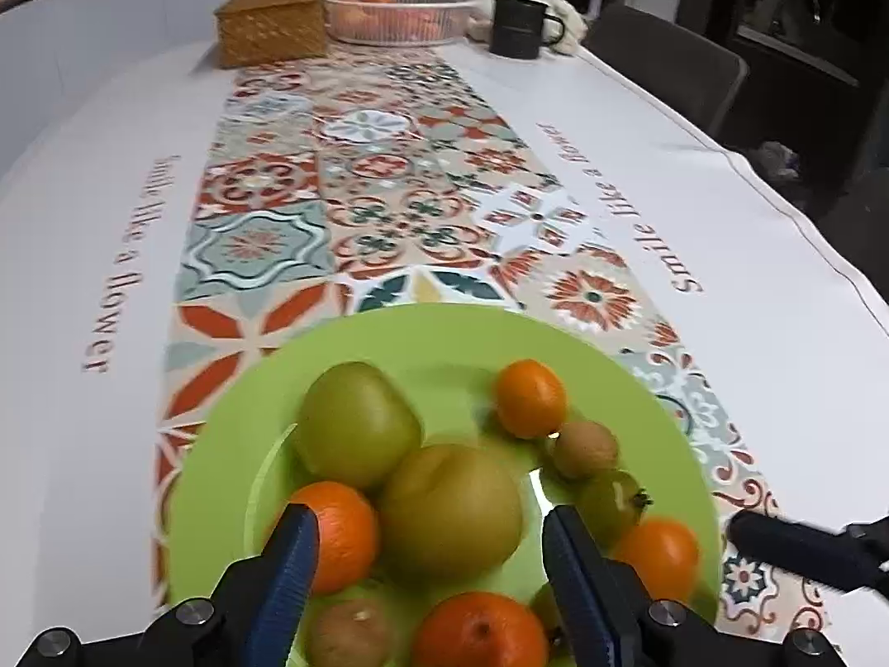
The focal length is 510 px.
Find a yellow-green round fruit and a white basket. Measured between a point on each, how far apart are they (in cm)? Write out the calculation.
Yellow-green round fruit: pixel (452, 512), depth ≈ 15.8 cm
White basket: pixel (415, 16), depth ≈ 62.3 cm
Offset across the image ≈ 60.1 cm
Depth offset = 62.3 - 15.8 = 46.5 cm
Total distance = sqrt(offset across the image^2 + depth offset^2) = sqrt(60.1^2 + 46.5^2) = 76.0 cm
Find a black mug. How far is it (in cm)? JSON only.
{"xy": [516, 28], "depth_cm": 61.5}
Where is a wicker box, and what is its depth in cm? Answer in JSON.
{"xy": [263, 24], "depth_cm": 55.1}
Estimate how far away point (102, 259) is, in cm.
30.1
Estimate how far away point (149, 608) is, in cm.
16.6
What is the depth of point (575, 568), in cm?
9.4
